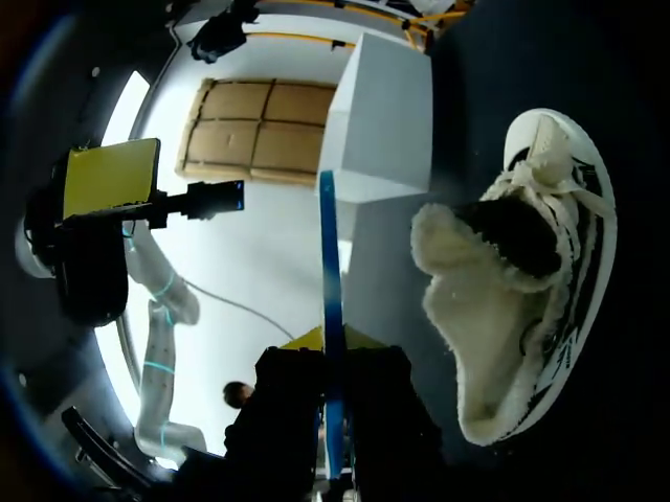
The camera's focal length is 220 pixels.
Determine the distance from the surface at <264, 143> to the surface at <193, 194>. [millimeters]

1355 millimetres.

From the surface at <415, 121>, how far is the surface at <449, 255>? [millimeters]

278 millimetres.

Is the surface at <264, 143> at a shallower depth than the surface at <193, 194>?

No.

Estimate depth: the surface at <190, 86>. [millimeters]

1199 millimetres.

